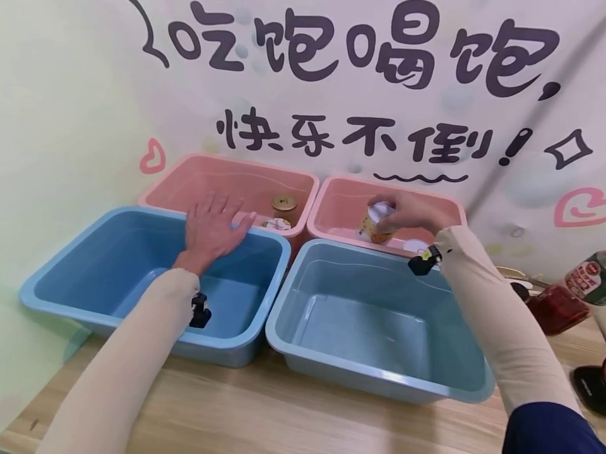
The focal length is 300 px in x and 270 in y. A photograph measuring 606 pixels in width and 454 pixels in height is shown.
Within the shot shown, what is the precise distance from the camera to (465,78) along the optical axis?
0.469 meters

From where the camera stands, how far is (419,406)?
1.651 ft

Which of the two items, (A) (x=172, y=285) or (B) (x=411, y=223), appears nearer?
(A) (x=172, y=285)

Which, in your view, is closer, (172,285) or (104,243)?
(172,285)

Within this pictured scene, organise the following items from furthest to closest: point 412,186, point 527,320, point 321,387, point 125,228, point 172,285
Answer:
point 412,186 → point 125,228 → point 321,387 → point 172,285 → point 527,320

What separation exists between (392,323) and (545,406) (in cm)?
37.3

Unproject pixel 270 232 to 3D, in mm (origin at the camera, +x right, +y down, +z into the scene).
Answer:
(-58, 10, 560)

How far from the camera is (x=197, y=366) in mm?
549

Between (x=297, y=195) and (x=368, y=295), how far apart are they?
31.3cm

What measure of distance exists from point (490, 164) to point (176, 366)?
2.353 feet

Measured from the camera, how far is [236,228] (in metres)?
0.538

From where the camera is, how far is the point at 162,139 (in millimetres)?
641

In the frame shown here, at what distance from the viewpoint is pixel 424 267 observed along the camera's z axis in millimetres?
431

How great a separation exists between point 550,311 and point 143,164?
87.2 centimetres

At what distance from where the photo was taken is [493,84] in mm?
451

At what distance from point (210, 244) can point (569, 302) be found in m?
0.679

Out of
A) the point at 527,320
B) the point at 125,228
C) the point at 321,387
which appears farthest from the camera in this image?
the point at 125,228

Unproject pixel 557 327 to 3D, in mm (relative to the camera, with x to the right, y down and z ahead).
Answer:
(528, 232, 573)

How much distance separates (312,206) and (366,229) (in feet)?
0.433

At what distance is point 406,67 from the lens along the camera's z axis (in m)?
0.482

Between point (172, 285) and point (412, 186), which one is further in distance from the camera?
point (412, 186)

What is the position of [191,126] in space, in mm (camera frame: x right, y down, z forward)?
(-233, -234, 665)

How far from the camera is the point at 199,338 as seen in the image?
40.4cm
